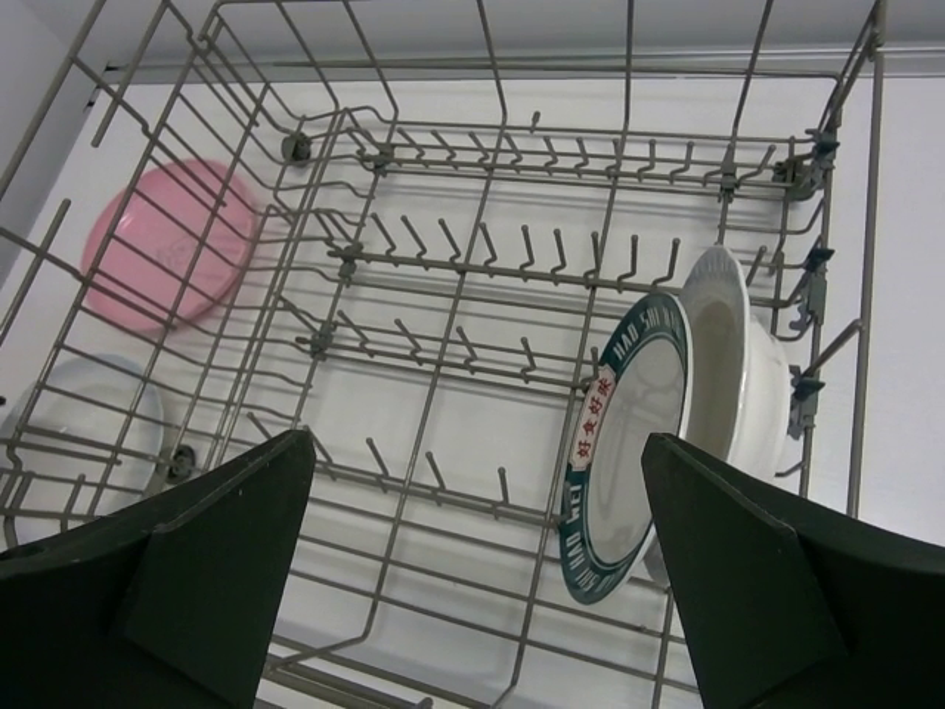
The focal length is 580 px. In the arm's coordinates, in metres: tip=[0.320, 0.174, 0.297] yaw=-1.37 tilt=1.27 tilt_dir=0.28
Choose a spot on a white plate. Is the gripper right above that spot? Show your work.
White plate: at (638, 395)
Going straight down, the gripper lands at: (570, 542)
Error right in the picture ≈ 0.050 m
Error up in the picture ≈ 0.083 m
Picture right, in the arm's axes = (cos(yaw), sin(yaw)) = (cos(-1.37), sin(-1.37)) = (0.199, -0.980)
Picture up, in the arm's axes = (-sin(yaw), cos(yaw)) = (0.980, 0.199)
Move = error right × picture right + error up × picture up = 0.050 × (0.199, -0.980) + 0.083 × (0.980, 0.199) = (0.091, -0.032) m
Target = tip + move = (0.320, 0.174) + (0.091, -0.032) = (0.411, 0.142) m
Distance to move = √(0.091² + (-0.032)²) = 0.096 m
Lined up (within 0.02 m)? 0.096 ≥ 0.02, so no
